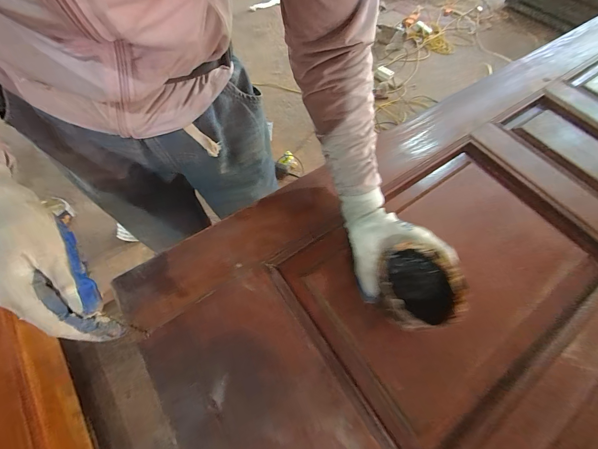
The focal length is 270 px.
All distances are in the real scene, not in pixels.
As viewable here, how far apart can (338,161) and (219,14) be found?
22.3 cm

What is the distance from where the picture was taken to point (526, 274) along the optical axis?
39.1cm

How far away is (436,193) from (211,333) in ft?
1.37

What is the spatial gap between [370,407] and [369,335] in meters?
0.08

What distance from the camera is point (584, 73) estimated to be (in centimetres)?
65.1

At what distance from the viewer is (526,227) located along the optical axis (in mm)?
426

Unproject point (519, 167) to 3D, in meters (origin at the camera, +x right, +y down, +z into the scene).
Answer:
(0.386, -0.100, 0.470)

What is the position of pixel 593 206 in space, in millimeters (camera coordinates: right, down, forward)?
(478, -30, 436)

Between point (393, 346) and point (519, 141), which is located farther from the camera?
point (519, 141)

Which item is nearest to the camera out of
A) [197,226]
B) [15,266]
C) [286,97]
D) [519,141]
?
[15,266]

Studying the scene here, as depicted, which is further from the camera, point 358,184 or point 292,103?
point 292,103

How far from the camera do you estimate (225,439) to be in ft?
0.92

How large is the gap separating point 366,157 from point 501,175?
0.30 m

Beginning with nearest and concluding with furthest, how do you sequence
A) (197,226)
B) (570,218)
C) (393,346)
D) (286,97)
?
(393,346)
(570,218)
(197,226)
(286,97)

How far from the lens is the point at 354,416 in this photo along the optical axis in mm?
296

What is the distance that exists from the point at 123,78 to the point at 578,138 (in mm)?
745

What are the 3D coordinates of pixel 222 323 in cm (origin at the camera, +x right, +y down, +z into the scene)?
(-9.4, 12.2, 33.2)

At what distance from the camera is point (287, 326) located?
1.105 ft

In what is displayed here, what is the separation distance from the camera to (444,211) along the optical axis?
461 millimetres

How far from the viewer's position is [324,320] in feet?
1.15

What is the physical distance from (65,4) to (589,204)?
0.67 metres

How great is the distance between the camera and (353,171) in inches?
13.43

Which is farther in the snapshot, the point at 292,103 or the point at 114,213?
the point at 292,103
